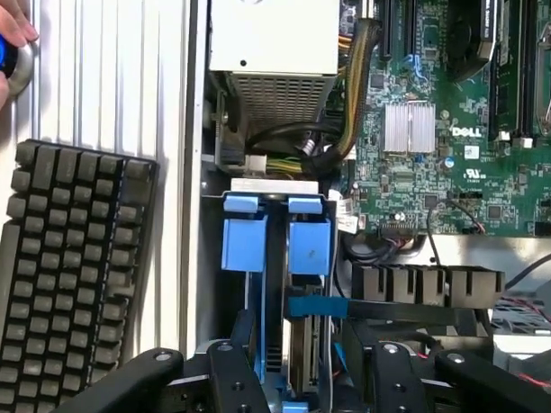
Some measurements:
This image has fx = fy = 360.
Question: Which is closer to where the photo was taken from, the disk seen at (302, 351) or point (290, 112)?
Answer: the disk seen at (302, 351)

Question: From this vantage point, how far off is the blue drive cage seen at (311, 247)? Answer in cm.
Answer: 18.2 cm

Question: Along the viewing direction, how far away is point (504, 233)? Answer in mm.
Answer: 320 mm

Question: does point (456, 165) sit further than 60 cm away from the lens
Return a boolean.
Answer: false

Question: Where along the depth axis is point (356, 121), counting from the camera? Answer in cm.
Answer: 24.4 cm

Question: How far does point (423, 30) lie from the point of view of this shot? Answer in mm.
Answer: 321 mm

